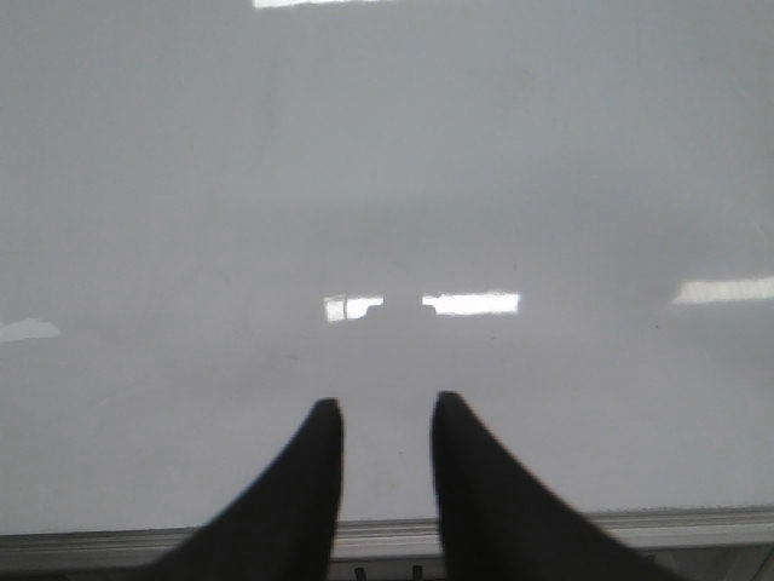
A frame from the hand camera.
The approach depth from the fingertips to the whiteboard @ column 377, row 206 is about 19.8 centimetres.
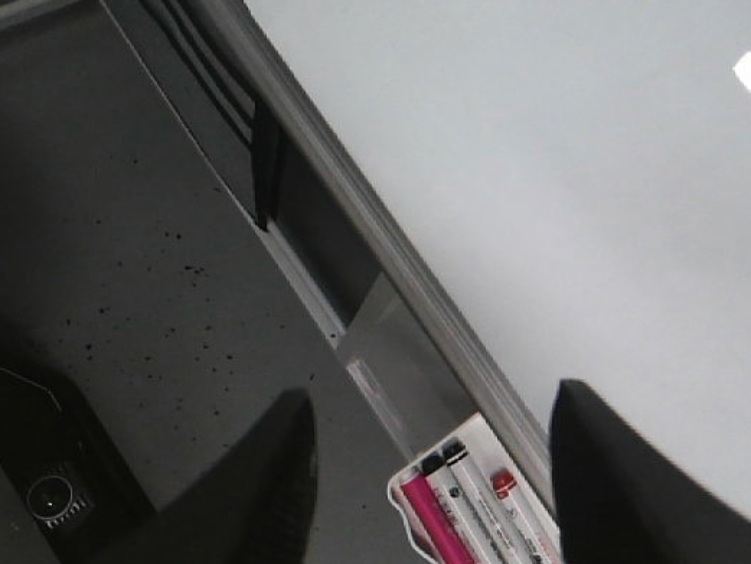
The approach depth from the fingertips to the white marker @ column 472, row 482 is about 26.5 centimetres.
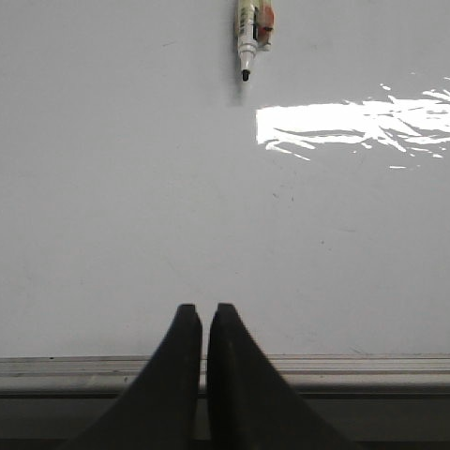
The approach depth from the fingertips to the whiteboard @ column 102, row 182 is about 21.6 centimetres.
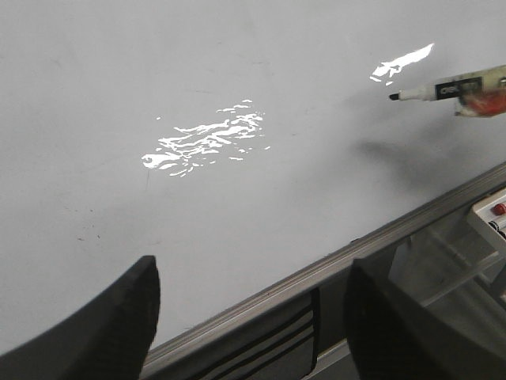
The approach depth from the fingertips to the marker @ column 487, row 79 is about 16.3 centimetres.
